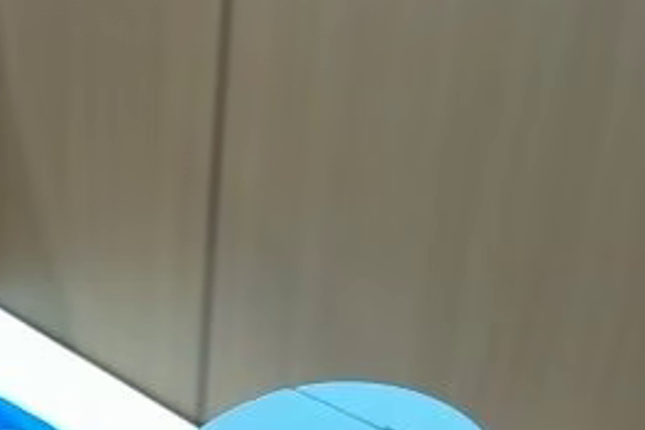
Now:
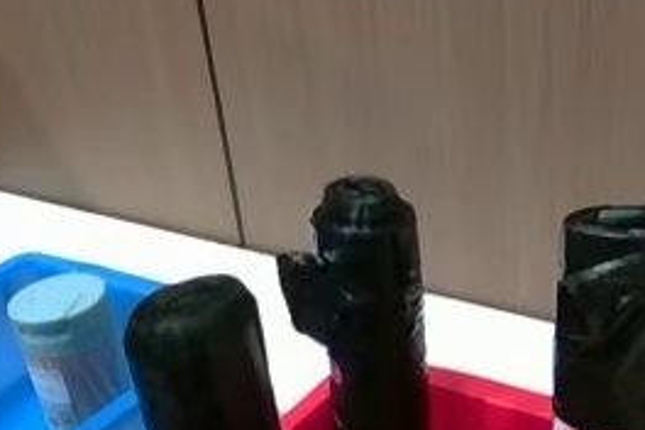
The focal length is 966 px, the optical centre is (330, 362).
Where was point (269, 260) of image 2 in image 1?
out of view
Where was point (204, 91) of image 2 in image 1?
[196, 283]
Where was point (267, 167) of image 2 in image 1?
[234, 364]
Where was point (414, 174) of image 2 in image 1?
hidden
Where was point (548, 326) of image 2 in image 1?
out of view
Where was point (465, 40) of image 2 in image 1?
[423, 315]
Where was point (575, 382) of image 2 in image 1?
out of view
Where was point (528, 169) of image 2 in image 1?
out of view
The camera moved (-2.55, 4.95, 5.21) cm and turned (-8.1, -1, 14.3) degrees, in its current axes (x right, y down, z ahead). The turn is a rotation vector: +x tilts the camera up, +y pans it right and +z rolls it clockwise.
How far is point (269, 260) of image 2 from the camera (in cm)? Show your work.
Match in image 1: out of view, so can't triangulate
Estimated depth: about 68.4 cm
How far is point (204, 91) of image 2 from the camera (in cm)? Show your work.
Match in image 1: (196, 283)
Lens distortion: small
Without the rotation = (196, 283) rotated by (8.1, 1, -14.3) degrees = (178, 179)
Shift in y = 179 - 91 = 88 px
Pixels from centre = 179 - 362 = -183 px
Depth = (focal length * move down - pixels from centre * move ahead) / shift = (966 * 4.95 - (-183) * 5.21) / 88 = (4781.7 - (-953.43)) / 88 = 5735.13 / 88 = 65.2 cm
